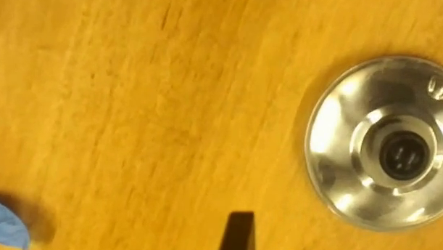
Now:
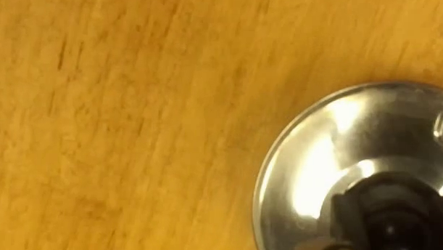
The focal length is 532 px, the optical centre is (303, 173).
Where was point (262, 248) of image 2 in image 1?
[306, 168]
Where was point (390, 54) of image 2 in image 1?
[404, 27]
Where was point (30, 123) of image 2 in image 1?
[136, 69]
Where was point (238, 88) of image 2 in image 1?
[294, 47]
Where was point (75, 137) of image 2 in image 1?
[169, 80]
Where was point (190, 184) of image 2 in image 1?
[254, 119]
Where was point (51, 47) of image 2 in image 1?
[158, 11]
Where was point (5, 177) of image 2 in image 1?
[112, 110]
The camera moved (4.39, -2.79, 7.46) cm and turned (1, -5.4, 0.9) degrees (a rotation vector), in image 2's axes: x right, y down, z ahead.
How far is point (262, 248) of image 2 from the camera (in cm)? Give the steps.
Same point in image 1: (306, 168)
Lens distortion: small
Without the rotation = (306, 168) rotated by (-1, 5.4, -0.9) degrees = (356, 177)
Parallax in x = 356 − 262 = 94 px
Pixels from centre = 356 − 303 = 53 px
Depth = (focal length × move right − pixels from centre × move ahead) / parallax = (532 × 4.39 − 53 × 7.46) / 94 = (2335.48 − 395.38) / 94 = 1940.1 / 94 = 20.6 cm
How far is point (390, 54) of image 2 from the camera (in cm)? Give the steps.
Same point in image 1: (404, 27)
Lens distortion: small
Without the rotation = (404, 27) rotated by (-1, 5.4, -0.9) degrees = (454, 32)
Parallax in x = 454 − 390 = 64 px
Pixels from centre = 454 − 303 = 151 px
Depth = (focal length × move right − pixels from centre × move ahead) / parallax = (532 × 4.39 − 151 × 7.46) / 64 = (2335.48 − 1126.46) / 64 = 1209.02 / 64 = 18.9 cm
